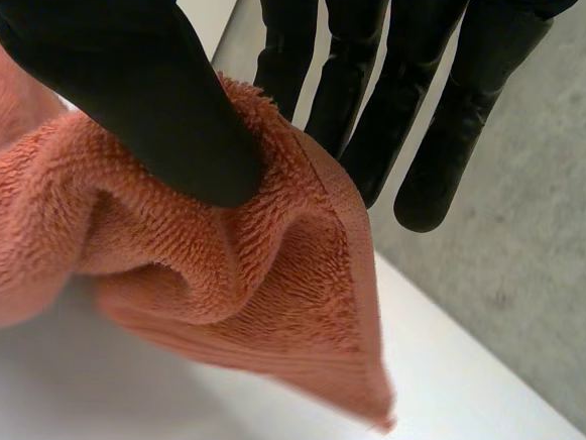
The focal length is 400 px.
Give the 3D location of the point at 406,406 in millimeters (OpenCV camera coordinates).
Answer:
(120, 197, 416)

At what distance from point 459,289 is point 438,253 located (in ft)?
0.21

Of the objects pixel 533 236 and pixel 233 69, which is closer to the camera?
pixel 533 236

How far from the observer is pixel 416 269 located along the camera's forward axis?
2.176 feet

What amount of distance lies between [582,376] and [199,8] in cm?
93.2

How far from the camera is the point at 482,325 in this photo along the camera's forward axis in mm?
604

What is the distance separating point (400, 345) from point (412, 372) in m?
0.04

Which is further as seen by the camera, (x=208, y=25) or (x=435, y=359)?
(x=208, y=25)

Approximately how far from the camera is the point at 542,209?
55.1 cm

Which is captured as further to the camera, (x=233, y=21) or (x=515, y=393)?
(x=233, y=21)

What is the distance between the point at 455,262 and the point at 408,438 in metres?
0.32

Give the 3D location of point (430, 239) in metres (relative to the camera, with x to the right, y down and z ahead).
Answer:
(0.225, 0.032, 0.648)

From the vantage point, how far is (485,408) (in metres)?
0.48

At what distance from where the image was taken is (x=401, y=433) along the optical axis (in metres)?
0.39

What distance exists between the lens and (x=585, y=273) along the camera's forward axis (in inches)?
20.63

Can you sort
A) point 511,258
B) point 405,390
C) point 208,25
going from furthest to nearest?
point 208,25 > point 511,258 > point 405,390

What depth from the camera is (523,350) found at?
57.1 cm

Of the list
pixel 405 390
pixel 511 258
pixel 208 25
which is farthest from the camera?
pixel 208 25

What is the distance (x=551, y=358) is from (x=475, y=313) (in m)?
0.11

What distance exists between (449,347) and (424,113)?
363mm

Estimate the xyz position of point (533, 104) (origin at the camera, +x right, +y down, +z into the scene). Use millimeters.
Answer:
(339, -163, 553)

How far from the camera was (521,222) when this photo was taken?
0.57 metres

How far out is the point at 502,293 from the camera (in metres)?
0.58
